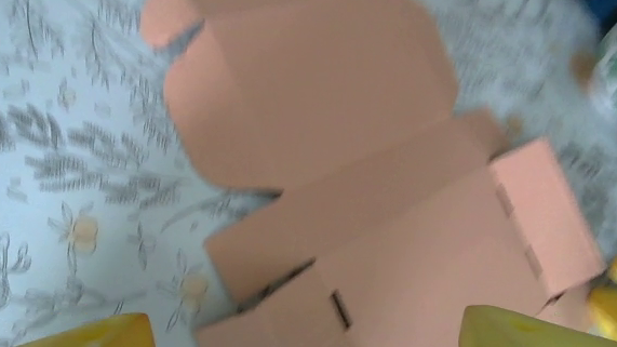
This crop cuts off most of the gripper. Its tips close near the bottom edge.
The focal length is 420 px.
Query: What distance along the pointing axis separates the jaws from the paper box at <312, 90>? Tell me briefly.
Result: Approximately 17.4 cm.
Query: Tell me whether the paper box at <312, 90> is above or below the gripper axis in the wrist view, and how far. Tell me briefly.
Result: 1.0 cm up in the tool frame.
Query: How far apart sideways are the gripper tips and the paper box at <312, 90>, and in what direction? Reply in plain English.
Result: 0.6 cm to the right to line up with the paper box at <312, 90>.
